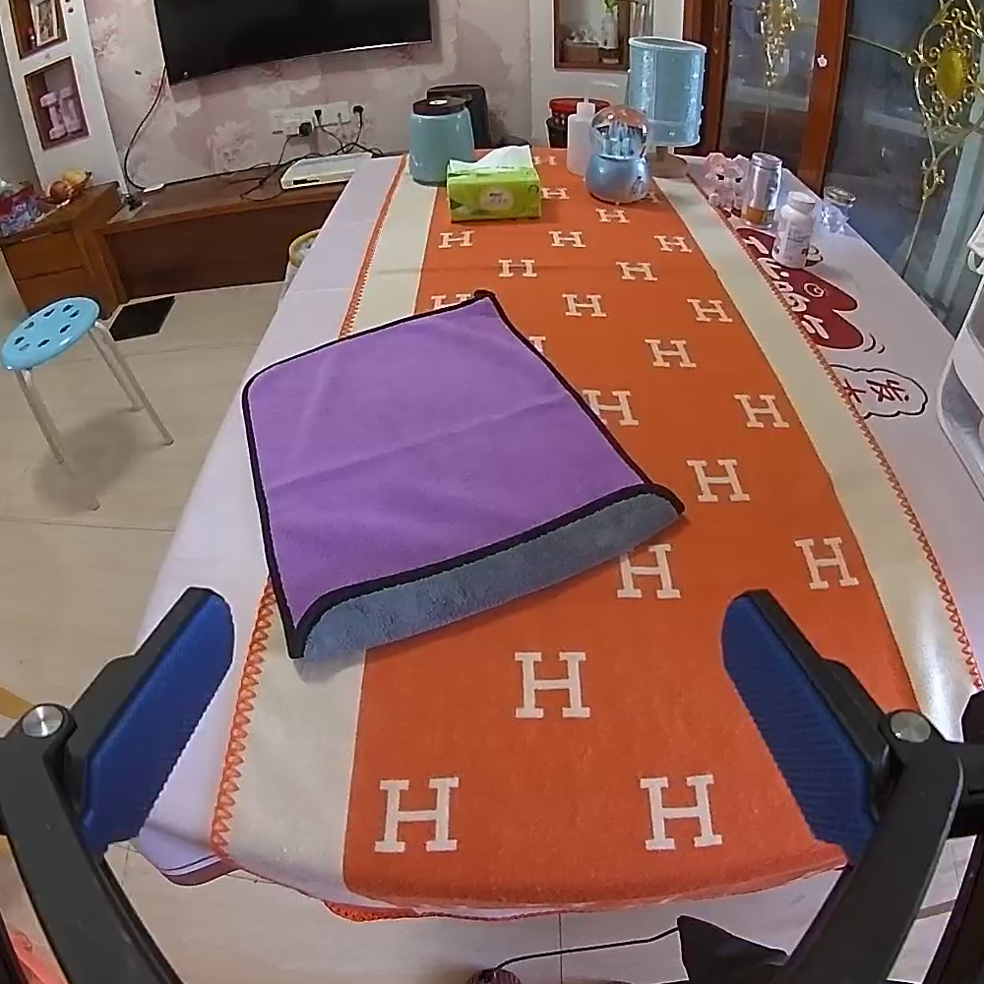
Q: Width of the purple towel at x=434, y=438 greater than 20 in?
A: Nope.
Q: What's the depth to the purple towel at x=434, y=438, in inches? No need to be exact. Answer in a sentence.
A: Looking through the camera, the purple towel at x=434, y=438 is about 20 in away.
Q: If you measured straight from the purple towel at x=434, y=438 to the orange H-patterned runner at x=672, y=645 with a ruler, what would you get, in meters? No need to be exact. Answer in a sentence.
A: Between the purple towel at x=434, y=438 and the orange H-patterned runner at x=672, y=645, the distance is 0.26 m.
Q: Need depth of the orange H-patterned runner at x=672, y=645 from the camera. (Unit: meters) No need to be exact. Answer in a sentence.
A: The distance from the camera to the orange H-patterned runner at x=672, y=645 is 0.37 m.
